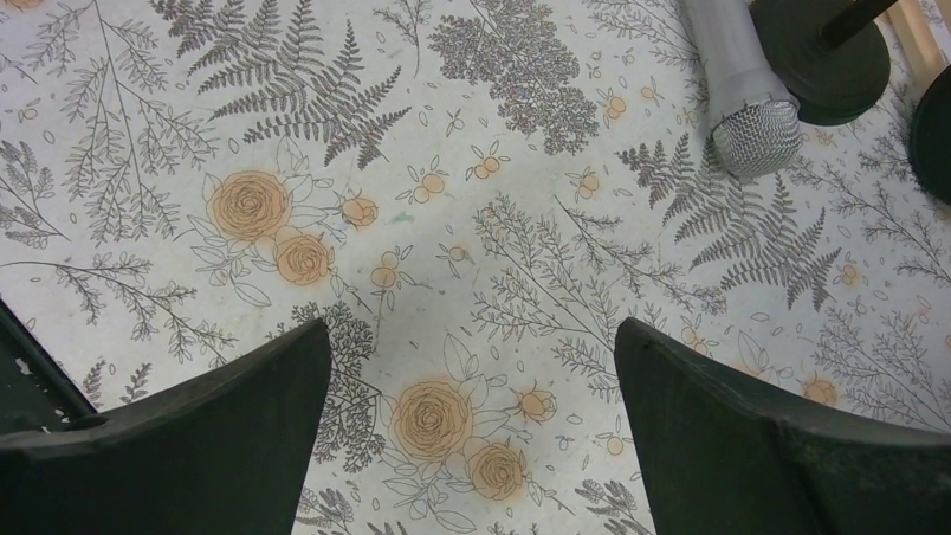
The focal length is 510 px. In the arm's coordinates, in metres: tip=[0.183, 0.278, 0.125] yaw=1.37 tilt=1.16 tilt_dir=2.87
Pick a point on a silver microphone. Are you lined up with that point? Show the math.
Silver microphone: pixel (752, 104)
Going straight down, the gripper lands at: (439, 368)
Offset right in the picture ≈ 0.172 m
Offset up in the picture ≈ 0.145 m
Picture right, in the arm's axes = (cos(yaw), sin(yaw)) = (cos(1.37), sin(1.37)) = (0.199, 0.980)
Picture up, in the arm's axes = (-sin(yaw), cos(yaw)) = (-0.980, 0.199)
Move = offset right * picture right + offset up * picture up = 0.172 * (0.199, 0.980) + 0.145 * (-0.980, 0.199) = (-0.108, 0.197) m
Goal = tip + move = (0.183, 0.278) + (-0.108, 0.197) = (0.075, 0.475) m
Length of the move = sqrt((-0.108)^2 + 0.197^2) = 0.225 m
Lined up (within 0.02 m)? 0.225 >= 0.02, so no
